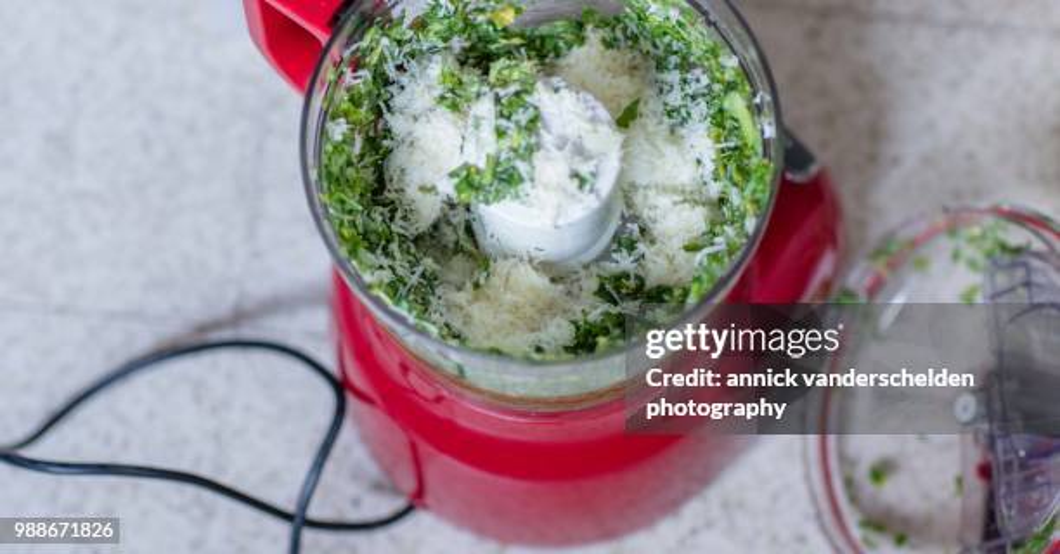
The distance from the camera to the red base of appliance is 72.6 cm.
The distance from the camera to the surface at (510,180) is 66.1 cm.
A string stretched from the surface at (811,108) to the red base of appliance at pixel (567,444) would measure 24.0 cm.
